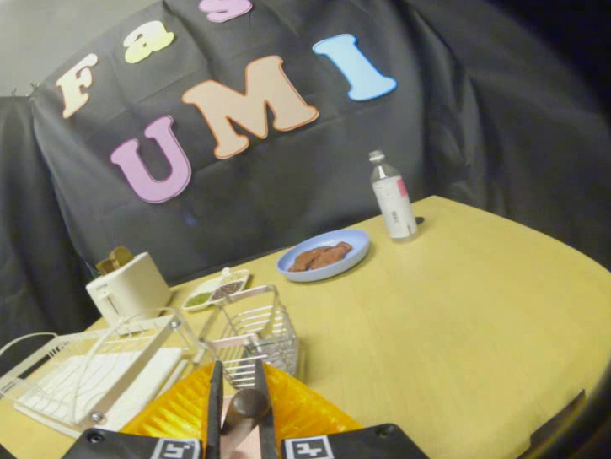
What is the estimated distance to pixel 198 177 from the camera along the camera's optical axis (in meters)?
0.86

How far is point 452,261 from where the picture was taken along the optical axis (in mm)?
396

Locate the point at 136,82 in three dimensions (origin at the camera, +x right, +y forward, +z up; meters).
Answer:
(-0.579, 0.755, 0.673)

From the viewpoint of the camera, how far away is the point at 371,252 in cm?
54.4

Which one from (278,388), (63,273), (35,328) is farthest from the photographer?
(63,273)

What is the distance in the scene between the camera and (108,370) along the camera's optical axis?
326mm

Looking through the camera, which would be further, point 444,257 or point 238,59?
point 238,59

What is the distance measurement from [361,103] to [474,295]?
2.341ft

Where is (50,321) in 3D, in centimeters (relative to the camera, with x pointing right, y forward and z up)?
(-88.4, 60.8, -36.0)

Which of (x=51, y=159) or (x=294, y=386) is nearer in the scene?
(x=294, y=386)

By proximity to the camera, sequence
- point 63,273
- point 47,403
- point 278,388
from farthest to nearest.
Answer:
point 63,273 → point 47,403 → point 278,388

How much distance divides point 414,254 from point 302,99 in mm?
635

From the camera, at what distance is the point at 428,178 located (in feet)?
2.58

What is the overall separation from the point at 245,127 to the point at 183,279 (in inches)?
26.04

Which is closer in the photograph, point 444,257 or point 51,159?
point 444,257

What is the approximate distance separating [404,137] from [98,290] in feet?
3.09

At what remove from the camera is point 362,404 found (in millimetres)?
190

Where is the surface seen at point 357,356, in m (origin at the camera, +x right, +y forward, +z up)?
(0.063, 0.262, -0.150)

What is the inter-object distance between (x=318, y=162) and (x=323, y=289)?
20.70 inches

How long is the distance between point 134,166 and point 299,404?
1027 millimetres

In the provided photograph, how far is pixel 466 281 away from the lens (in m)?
0.33

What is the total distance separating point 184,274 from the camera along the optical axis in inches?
36.77

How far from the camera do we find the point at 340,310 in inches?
14.54
